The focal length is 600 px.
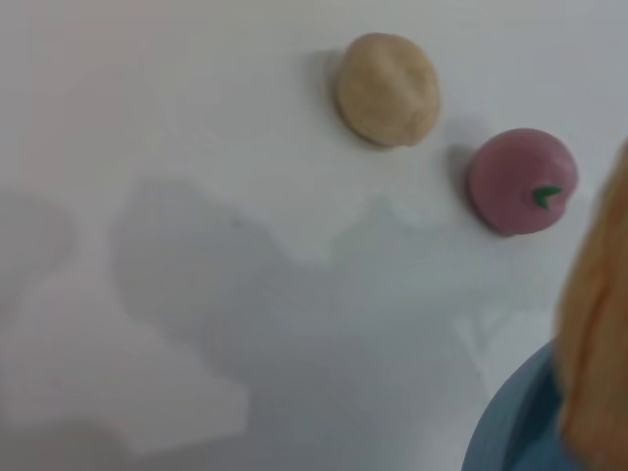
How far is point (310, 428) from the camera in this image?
0.841 feet

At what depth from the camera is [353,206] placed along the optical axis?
32.2 cm

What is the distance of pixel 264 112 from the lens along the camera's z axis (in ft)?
1.026

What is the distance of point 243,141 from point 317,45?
0.096 metres

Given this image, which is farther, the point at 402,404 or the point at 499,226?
the point at 499,226

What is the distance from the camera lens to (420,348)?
30.9 cm

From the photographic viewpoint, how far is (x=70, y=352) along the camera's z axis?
0.216m

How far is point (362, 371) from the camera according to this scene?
0.929 feet

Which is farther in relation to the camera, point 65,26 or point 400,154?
point 400,154

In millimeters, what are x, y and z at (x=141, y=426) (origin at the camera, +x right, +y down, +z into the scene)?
(-60, 69, 219)

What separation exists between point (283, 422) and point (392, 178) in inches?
6.30

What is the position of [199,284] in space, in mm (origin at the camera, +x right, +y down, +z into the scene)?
(-46, 20, 254)

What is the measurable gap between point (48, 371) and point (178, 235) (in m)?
0.075

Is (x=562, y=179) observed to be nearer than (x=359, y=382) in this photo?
No

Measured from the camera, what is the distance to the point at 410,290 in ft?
1.055

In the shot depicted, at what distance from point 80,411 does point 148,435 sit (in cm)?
2.6

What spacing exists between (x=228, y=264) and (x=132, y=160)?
6.1 centimetres

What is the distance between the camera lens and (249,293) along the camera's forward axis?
26.5cm

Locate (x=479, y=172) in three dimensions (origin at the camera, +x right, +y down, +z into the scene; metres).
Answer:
(0.106, -0.041, 0.371)

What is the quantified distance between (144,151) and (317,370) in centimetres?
12.4

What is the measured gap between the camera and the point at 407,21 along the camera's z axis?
1.375 feet
